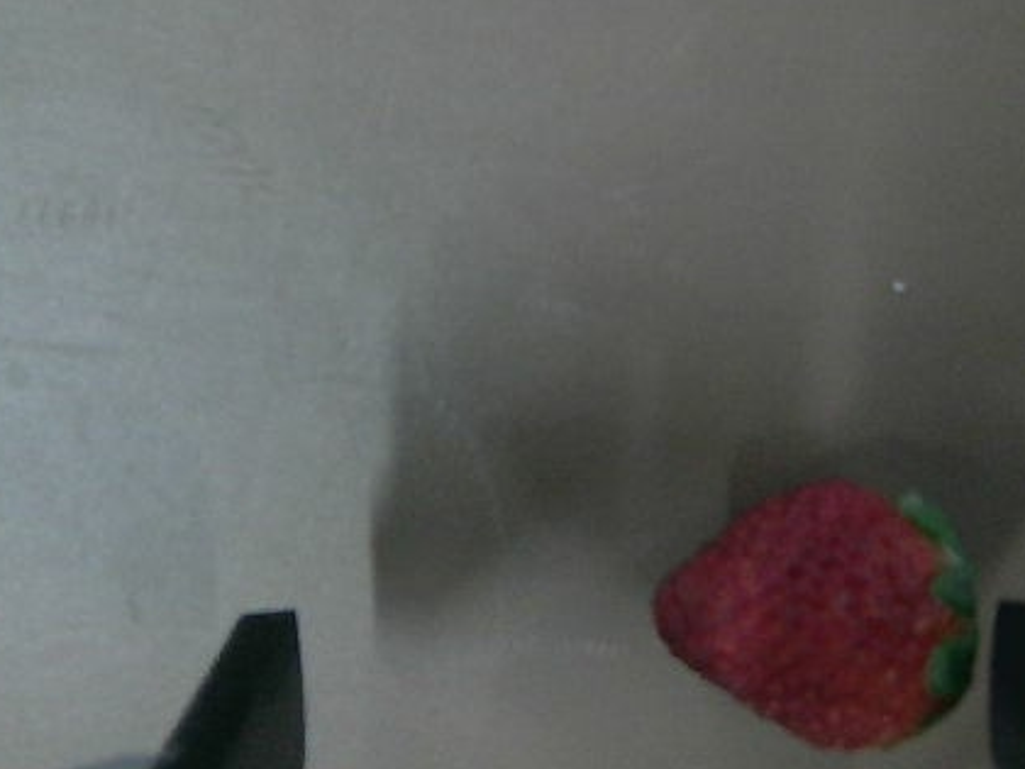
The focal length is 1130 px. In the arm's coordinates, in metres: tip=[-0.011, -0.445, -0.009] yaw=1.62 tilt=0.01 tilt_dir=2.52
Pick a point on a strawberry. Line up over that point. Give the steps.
Strawberry: pixel (826, 609)
Going straight down, the gripper lands at: (640, 632)
Gap right in the picture ~ 0.023 m
Gap up in the picture ~ 0.012 m
Picture right, in the arm's axes = (cos(yaw), sin(yaw)) = (cos(1.62), sin(1.62)) = (-0.049, 0.999)
Picture up, in the arm's axes = (-sin(yaw), cos(yaw)) = (-0.999, -0.049)
Move = gap right * picture right + gap up * picture up = 0.023 * (-0.049, 0.999) + 0.012 * (-0.999, -0.049) = (-0.013, 0.022) m
New position = tip + move = (-0.011, -0.445) + (-0.013, 0.022) = (-0.024, -0.423) m
Length of the move = sqrt((-0.013)**2 + 0.022**2) = 0.026 m
Lined up before the move (within 0.02 m)? 0.026 >= 0.02, so no
